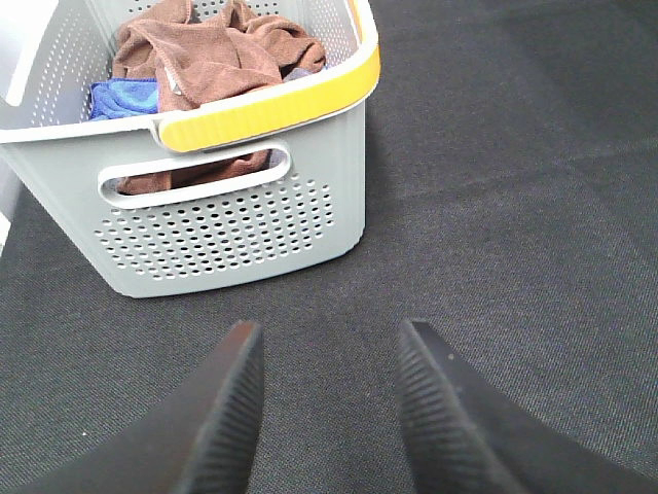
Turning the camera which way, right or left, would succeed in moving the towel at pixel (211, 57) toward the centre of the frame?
left

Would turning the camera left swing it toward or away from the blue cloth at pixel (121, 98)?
toward

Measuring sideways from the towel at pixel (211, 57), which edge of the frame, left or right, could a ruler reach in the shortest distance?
left

